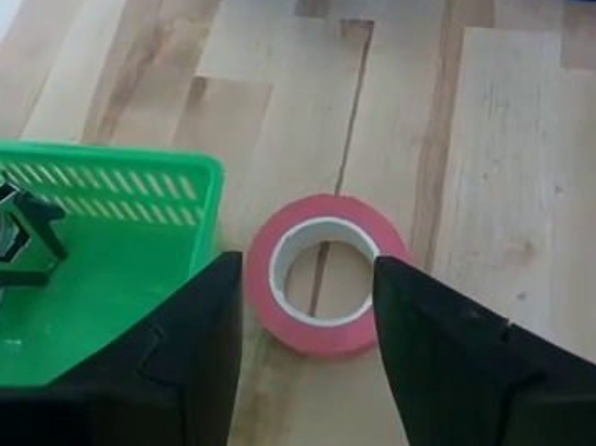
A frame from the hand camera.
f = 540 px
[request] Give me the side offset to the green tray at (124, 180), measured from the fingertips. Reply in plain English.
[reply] Maybe 6.4 cm left.
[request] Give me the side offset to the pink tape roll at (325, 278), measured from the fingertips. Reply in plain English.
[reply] Maybe 1.7 cm right.
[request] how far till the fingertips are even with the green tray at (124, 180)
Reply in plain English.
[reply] Roughly 10.4 cm.
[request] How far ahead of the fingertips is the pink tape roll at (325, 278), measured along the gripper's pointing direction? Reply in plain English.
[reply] Around 10.1 cm to go.
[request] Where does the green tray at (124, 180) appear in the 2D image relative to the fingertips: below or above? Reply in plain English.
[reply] In the 2D image, the green tray at (124, 180) is above the fingertips.
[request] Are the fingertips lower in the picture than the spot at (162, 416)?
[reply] No.
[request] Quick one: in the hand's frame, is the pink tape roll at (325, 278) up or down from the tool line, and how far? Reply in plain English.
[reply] That's 5.9 cm down, gripper frame.
